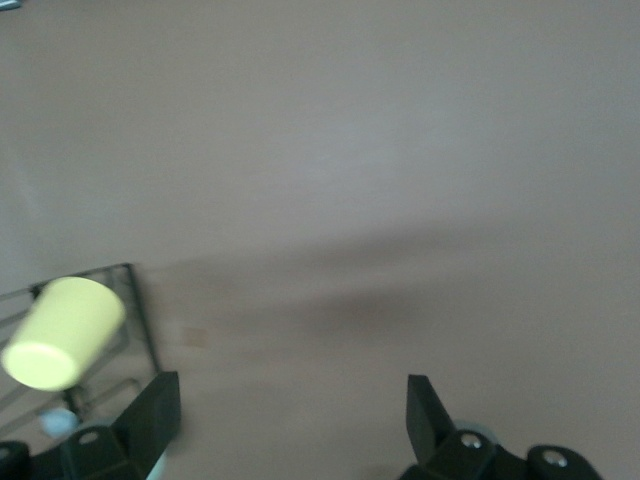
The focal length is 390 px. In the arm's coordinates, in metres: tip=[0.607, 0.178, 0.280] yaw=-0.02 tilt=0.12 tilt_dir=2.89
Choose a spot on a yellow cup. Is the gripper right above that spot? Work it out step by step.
Yellow cup: pixel (62, 332)
Where the gripper would land: (338, 271)
Gap right in the image ~ -0.209 m
Gap up in the image ~ -0.021 m
Image right, in the arm's axes = (cos(yaw), sin(yaw)) = (cos(-0.02), sin(-0.02)) = (1.000, -0.020)
Image up, in the arm's axes = (-sin(yaw), cos(yaw)) = (0.020, 1.000)
Move = gap right * image right + gap up * image up = -0.209 * (1.000, -0.020) + (-0.021) * (0.020, 1.000) = (-0.209, -0.017) m
Target = tip + move = (0.607, 0.178) + (-0.209, -0.017) = (0.398, 0.161) m
Length of the move = sqrt((-0.209)**2 + (-0.017)**2) = 0.210 m
Lined up (within 0.02 m)? 0.210 >= 0.02, so no
